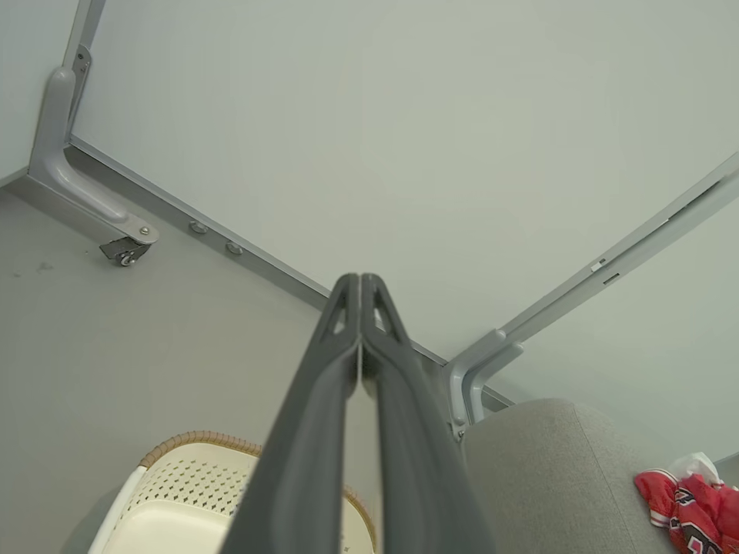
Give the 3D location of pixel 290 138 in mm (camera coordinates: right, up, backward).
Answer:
(-128, 228, -606)

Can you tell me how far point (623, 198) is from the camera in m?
0.671

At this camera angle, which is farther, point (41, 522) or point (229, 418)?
point (229, 418)

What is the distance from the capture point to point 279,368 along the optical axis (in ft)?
2.222

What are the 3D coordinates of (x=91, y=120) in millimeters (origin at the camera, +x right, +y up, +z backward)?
(-461, 260, -583)

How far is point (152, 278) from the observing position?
2.040 feet

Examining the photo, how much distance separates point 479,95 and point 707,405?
1040mm

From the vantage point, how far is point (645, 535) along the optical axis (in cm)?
46.4

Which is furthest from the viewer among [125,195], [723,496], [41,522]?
[125,195]

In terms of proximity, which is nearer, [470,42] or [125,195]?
[470,42]

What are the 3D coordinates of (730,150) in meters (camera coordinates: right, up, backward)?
(0.590, 0.207, -0.616)

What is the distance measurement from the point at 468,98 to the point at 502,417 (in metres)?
0.533

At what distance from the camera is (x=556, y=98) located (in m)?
0.573

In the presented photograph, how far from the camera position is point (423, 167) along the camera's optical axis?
0.638 metres

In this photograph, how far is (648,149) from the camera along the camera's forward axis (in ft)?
2.030

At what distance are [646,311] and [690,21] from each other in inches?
21.60

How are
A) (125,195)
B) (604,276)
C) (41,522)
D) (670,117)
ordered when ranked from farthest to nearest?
(604,276), (125,195), (670,117), (41,522)

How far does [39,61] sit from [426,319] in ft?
2.514

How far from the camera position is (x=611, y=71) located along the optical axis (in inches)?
21.59

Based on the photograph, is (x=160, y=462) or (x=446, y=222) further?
(x=446, y=222)

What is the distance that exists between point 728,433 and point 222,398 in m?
1.370

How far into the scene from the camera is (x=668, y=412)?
102.9 centimetres

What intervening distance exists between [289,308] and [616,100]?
67.5cm
